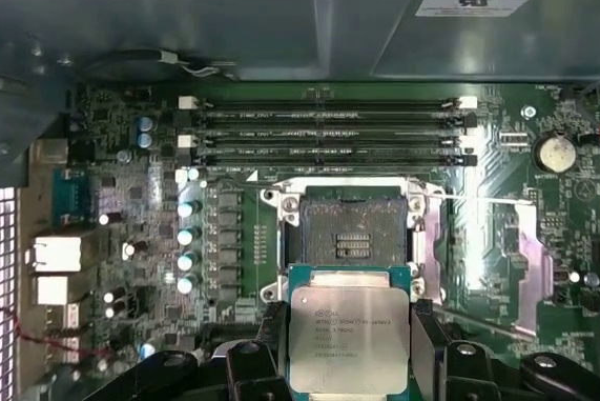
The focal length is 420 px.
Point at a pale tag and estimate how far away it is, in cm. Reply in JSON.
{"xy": [472, 6], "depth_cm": 12.6}
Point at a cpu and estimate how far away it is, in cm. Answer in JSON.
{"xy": [347, 332], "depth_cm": 14.9}
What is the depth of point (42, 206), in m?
0.213
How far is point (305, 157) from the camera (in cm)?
23.2
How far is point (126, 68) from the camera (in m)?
0.202
